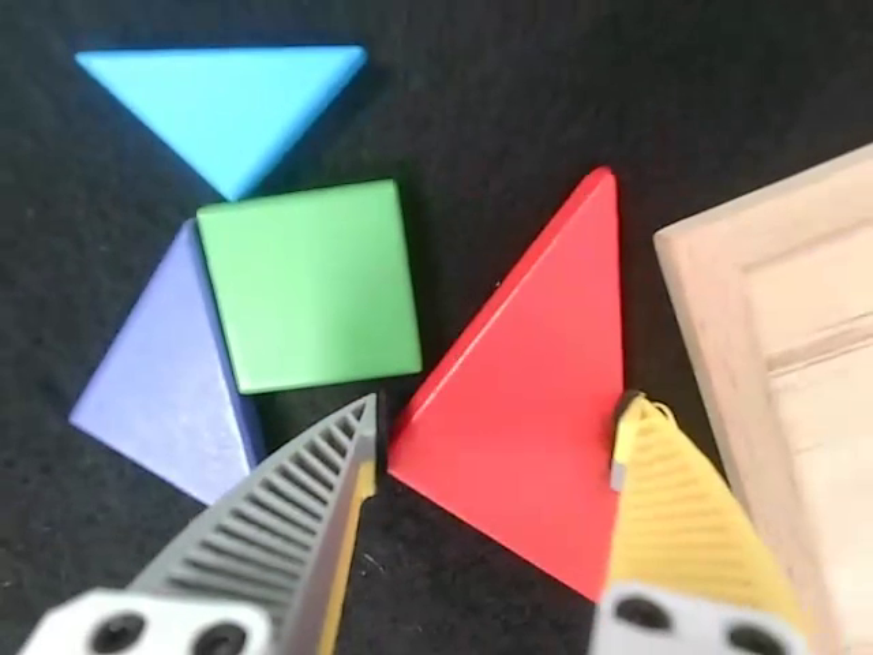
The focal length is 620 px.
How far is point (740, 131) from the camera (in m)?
0.102
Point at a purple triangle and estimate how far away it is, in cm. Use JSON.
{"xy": [156, 381], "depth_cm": 11.1}
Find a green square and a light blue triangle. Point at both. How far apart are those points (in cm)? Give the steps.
Green square: at (311, 283), depth ≈ 10.4 cm
Light blue triangle: at (227, 107), depth ≈ 9.7 cm
Difference across the image ≈ 2.9 cm
Depth difference = 10.4 − 9.7 = 0.7 cm
Total distance = √(difference across the image² + depth difference²) = √(2.9² + 0.7²) = 3.0 cm
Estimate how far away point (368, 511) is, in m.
0.128
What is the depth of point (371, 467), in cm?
10.8
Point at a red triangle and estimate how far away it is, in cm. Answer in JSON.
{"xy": [532, 397], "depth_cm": 11.1}
